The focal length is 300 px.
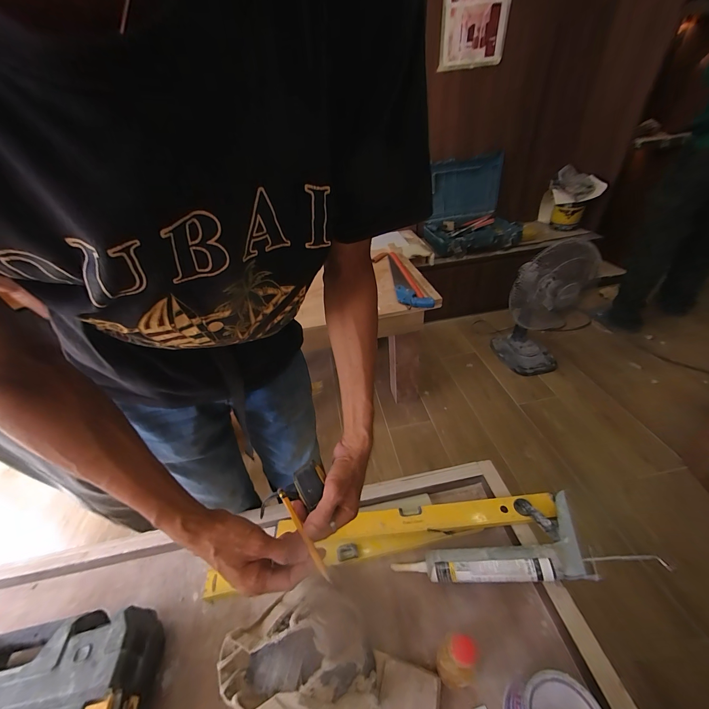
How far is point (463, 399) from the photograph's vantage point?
143.2cm

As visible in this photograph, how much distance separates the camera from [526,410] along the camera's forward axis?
4.390ft

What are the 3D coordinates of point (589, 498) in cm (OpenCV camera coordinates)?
(79.7, 48.8, 100.8)

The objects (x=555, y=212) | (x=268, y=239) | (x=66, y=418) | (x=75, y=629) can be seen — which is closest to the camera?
(x=268, y=239)

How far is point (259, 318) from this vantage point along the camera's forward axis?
313 mm

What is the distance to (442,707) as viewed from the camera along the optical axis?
19.05 inches

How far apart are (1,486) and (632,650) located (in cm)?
247.4

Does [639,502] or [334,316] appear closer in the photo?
[334,316]

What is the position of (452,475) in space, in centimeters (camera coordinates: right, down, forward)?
(24.3, 30.2, 74.1)

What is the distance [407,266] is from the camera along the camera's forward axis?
125.8 centimetres

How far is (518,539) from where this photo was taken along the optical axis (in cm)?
61.1

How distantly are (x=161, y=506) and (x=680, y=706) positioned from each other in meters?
1.311

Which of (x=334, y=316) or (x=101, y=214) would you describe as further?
(x=334, y=316)

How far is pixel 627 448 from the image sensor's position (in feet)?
3.929

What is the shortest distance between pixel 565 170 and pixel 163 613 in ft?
8.331

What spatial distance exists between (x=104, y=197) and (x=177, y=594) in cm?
78.9

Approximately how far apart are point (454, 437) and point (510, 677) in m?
0.784

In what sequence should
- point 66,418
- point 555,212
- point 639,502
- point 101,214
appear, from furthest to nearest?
point 555,212, point 639,502, point 66,418, point 101,214

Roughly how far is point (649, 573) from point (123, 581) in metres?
1.413

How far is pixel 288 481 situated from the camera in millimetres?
692

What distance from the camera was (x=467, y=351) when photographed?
5.349 feet

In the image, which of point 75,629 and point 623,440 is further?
point 623,440

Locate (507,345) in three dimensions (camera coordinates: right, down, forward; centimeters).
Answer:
(81.6, -4.9, 159.4)
